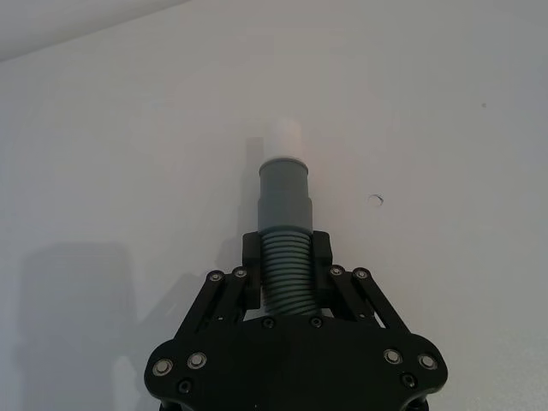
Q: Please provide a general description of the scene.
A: A black gripper with metal fasteners extends from the bottom of the view and holds a grey tubular object with a ribbed section and a smooth end. Behind it is a plain, pale surface with soft shadows and a few small marks.
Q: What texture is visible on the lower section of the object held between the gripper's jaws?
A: Ridged, with closely spaced rings
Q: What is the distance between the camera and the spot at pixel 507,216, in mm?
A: 178
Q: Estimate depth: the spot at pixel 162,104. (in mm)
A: 237
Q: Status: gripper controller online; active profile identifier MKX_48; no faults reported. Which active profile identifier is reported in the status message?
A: MKX_48
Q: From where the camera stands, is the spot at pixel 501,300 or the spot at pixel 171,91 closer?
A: spot at pixel 501,300
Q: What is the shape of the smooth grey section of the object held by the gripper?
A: The smooth grey section is roughly cylindrical.
